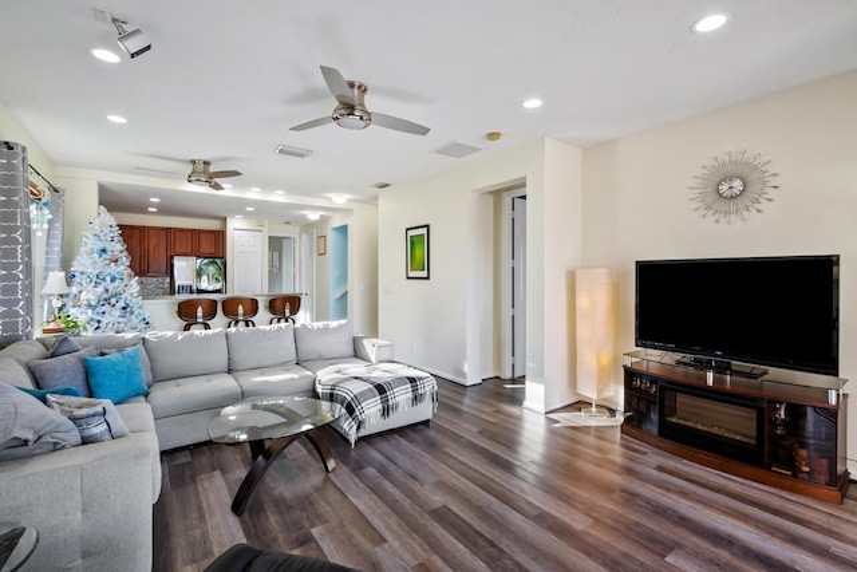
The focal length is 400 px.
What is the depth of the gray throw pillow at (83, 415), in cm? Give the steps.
Opposite edges: (46, 397), (128, 434)
Real size ≈ 41.3 cm
Apparent size = sqrt((128 - 46)^2 + (434 - 397)^2) = 90 px
Depth = focal length * real size / apparent size = 400 * 41.3 / 90 = 183.6 cm
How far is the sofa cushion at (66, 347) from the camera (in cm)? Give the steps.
Opposite edges: (47, 356), (81, 347)
Real size ≈ 24.3 cm
Apparent size = sqrt((81 - 47)^2 + (356 - 347)^2) = 35 px
Depth = focal length * real size / apparent size = 400 * 24.3 / 35 = 277.7 cm
